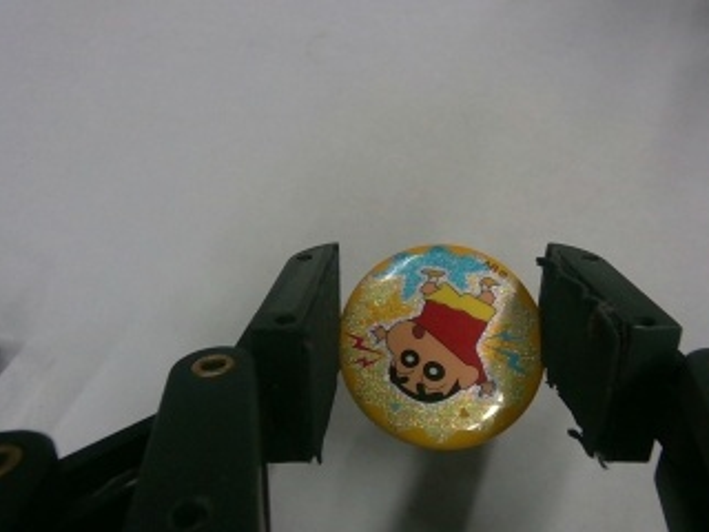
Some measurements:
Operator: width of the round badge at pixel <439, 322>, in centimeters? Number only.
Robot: 3.7
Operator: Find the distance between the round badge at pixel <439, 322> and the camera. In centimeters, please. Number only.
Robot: 9.0
